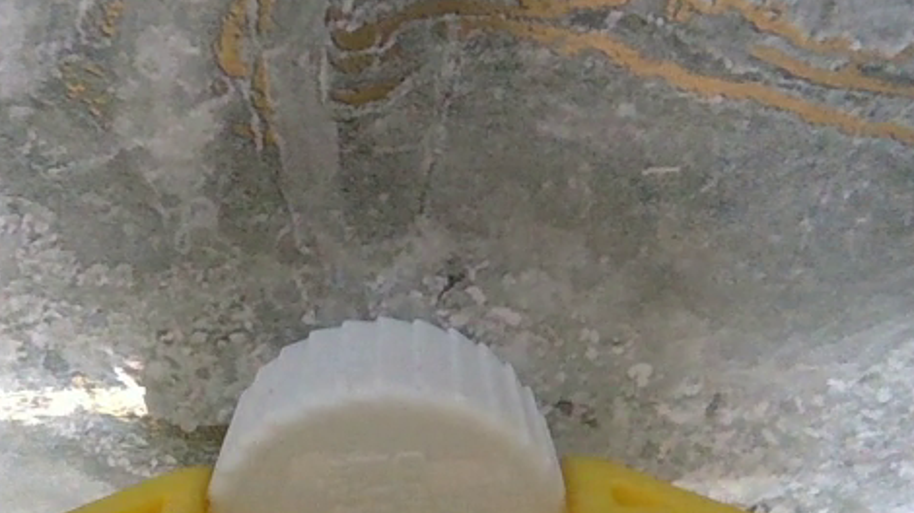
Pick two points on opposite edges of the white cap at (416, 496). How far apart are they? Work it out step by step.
Actual span ≈ 3.8 cm
Edges: (209, 496), (562, 496)
Span in pixels = 562 - 209 = 353 px
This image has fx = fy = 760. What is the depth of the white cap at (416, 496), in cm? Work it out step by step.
Depth = focal length · actual span / span in pixels = 760 · 3.8 / 353 = 8.2 cm
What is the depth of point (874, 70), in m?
0.080
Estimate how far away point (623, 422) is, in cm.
9.6
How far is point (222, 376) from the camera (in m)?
0.095
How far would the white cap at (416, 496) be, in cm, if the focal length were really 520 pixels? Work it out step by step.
Depth = focal length · actual span / span in pixels = 520 · 3.8 / 353 = 5.6 cm
